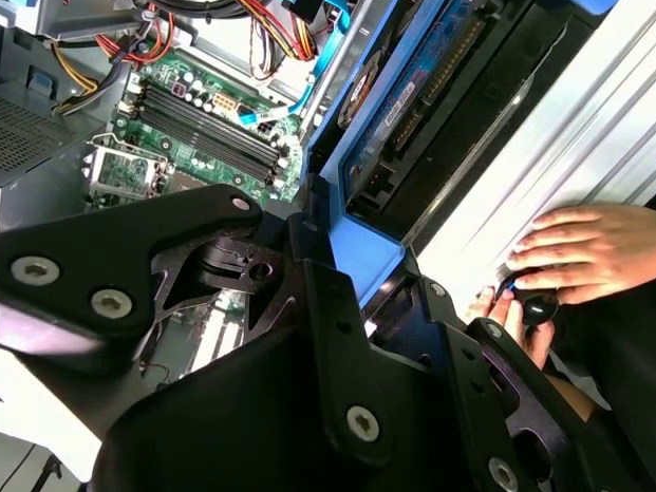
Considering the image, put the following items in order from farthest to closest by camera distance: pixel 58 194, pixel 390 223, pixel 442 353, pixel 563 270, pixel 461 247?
pixel 461 247 > pixel 563 270 > pixel 58 194 > pixel 390 223 > pixel 442 353

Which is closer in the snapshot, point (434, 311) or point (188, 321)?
point (434, 311)

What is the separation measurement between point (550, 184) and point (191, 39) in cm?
37.5

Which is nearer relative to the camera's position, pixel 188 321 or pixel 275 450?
pixel 275 450

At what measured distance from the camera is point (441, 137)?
0.429 ft

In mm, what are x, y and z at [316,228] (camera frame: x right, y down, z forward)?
(-3, -5, 118)

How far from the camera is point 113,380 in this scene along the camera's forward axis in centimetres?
6.7

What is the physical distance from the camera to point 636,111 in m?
0.394

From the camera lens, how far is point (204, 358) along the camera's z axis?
43.1cm

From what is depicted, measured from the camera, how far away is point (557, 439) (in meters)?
0.093

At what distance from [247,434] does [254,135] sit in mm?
353

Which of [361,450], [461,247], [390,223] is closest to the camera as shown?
[361,450]

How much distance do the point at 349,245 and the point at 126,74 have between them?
1.076 feet

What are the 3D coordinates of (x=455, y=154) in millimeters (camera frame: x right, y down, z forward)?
(41, -29, 133)

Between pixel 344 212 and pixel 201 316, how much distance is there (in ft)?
1.238

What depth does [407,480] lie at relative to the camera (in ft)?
0.219

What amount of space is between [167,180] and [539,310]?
41.3 cm

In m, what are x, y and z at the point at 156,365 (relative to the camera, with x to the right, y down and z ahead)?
(-0.157, 0.110, 0.380)

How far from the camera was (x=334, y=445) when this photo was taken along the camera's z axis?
0.196 feet

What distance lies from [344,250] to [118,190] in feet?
1.136

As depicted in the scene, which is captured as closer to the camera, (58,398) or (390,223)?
(58,398)

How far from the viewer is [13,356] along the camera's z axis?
61mm

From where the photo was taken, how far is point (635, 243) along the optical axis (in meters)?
0.419
